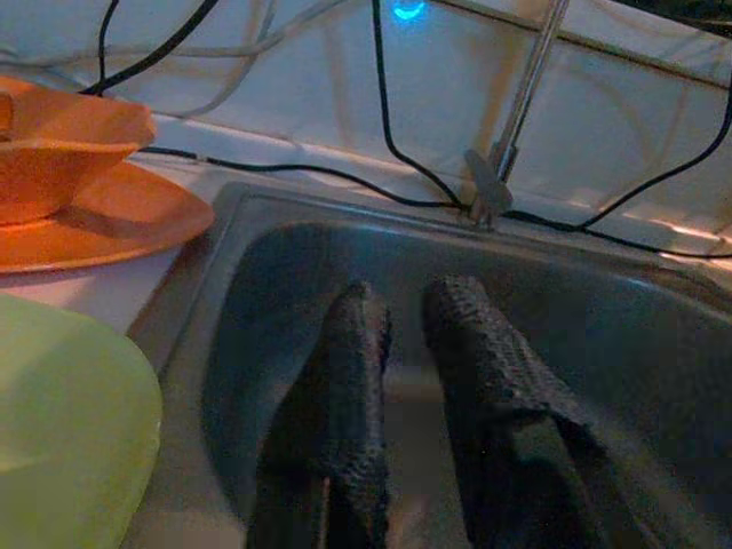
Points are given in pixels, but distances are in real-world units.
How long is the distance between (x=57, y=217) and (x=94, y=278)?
65 mm

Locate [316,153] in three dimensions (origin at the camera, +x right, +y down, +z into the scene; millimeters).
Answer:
(-55, -125, 479)

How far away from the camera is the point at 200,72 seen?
428 mm

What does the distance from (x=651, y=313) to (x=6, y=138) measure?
55.8 cm

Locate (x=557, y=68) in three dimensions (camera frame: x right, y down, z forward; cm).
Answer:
(18.9, -20.8, 46.2)

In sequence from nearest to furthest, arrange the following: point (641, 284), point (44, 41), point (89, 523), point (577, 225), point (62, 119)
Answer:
point (89, 523) → point (62, 119) → point (44, 41) → point (641, 284) → point (577, 225)

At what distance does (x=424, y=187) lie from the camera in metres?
0.496

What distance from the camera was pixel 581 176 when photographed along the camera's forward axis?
529mm

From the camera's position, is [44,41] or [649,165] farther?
[649,165]

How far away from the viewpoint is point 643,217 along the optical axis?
0.565m

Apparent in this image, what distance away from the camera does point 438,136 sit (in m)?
0.472

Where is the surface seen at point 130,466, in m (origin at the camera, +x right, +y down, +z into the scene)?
(-0.065, 0.052, 0.126)

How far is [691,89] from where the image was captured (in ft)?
1.586

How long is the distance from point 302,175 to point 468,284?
0.412 m

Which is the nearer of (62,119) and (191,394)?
(191,394)

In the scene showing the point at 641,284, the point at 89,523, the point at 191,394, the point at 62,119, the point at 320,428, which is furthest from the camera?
the point at 641,284

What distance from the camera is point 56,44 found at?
39.3 cm

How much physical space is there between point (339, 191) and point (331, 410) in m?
0.428

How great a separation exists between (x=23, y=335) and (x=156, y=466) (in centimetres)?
7.1

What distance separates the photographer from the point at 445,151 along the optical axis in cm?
48.0

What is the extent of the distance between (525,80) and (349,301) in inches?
16.58

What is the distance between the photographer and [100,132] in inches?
12.06

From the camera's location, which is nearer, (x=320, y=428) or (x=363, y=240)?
(x=320, y=428)
